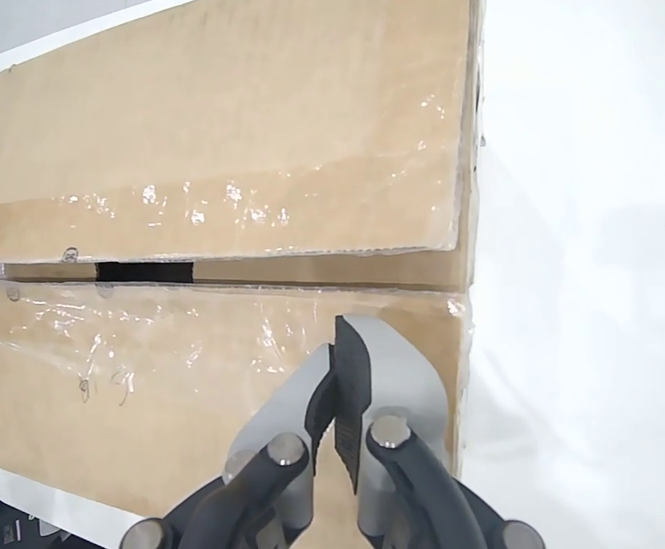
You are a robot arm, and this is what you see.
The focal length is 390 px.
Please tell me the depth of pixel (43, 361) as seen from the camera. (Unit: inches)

7.8

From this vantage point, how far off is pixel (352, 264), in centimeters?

14.5

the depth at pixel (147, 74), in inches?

7.0

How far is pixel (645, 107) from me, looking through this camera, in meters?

0.249

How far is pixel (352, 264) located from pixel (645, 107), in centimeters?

25.0

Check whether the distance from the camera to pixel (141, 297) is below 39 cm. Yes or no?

Yes.

